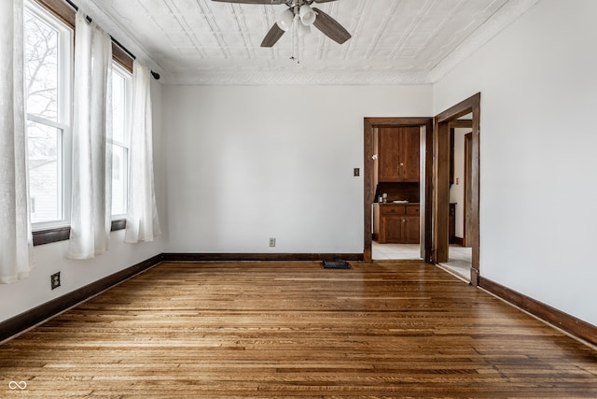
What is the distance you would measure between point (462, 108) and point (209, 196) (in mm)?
3541

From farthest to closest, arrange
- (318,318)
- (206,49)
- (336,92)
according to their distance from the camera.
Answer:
1. (336,92)
2. (206,49)
3. (318,318)

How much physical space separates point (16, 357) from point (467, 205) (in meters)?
6.21

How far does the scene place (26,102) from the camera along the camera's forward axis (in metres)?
2.01

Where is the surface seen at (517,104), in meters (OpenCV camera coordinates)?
(1.97, -0.86, 2.59)

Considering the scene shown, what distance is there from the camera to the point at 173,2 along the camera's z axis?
8.67ft

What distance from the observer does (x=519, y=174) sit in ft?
8.45

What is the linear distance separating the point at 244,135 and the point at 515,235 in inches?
136

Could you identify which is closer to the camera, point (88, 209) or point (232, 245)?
point (88, 209)

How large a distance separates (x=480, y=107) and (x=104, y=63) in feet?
12.5

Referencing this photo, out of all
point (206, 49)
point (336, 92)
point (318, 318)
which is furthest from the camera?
point (336, 92)

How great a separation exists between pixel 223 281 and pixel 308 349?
1.71m

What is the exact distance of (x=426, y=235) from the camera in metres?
4.23

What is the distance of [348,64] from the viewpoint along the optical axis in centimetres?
389

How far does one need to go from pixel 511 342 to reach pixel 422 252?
250cm

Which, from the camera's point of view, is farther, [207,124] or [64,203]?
[207,124]

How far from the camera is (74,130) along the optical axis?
245 cm

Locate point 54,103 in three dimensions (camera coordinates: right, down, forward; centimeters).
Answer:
(-202, -80, 238)

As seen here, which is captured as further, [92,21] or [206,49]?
[206,49]

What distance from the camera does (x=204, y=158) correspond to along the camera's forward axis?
4242 mm

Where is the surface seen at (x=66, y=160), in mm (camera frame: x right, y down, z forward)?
(-1999, -338, 2479)

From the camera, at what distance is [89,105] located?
2512 millimetres

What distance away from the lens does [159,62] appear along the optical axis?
3867 millimetres
